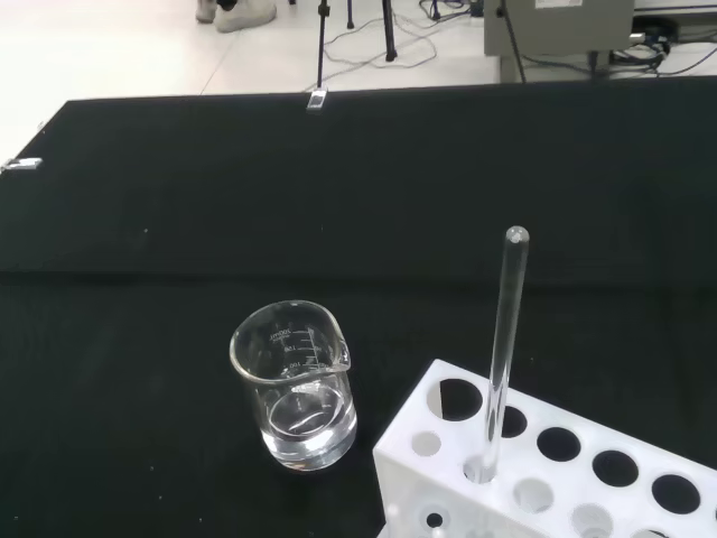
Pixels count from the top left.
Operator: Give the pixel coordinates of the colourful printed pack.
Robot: This photo doesn't show any colourful printed pack.
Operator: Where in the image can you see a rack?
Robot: (x=560, y=472)
